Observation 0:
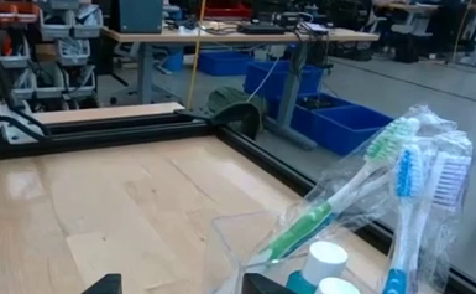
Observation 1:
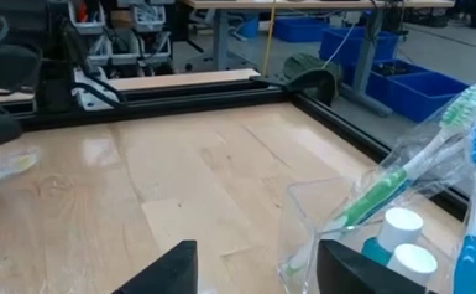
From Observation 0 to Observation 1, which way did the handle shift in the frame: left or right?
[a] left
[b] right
b

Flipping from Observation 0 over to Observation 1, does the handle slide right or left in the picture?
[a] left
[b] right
b

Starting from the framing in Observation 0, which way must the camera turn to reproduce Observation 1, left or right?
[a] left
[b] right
a

